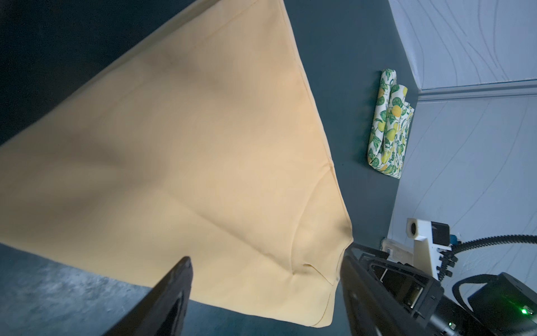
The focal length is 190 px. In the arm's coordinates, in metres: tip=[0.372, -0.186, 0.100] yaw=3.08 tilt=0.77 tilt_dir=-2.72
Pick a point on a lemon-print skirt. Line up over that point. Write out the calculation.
Lemon-print skirt: pixel (389, 125)
Going straight down, the gripper lands at: (197, 216)
Gap right in the picture ≈ 0.374 m
Gap up in the picture ≈ 0.080 m
Picture right, in the arm's axes = (cos(yaw), sin(yaw)) = (cos(3.08), sin(3.08)) = (-0.998, 0.062)
Picture up, in the arm's axes = (-sin(yaw), cos(yaw)) = (-0.062, -0.998)
Move = gap right · picture right + gap up · picture up = 0.374 · (-0.998, 0.062) + 0.080 · (-0.062, -0.998) = (-0.378, -0.057) m
Goal = tip + move = (0.372, -0.186) + (-0.378, -0.057) = (-0.006, -0.243) m
Length of the move = √((-0.378)² + (-0.057)²) = 0.382 m
Already lined up (within 0.02 m)? 0.382 ≥ 0.02, so no
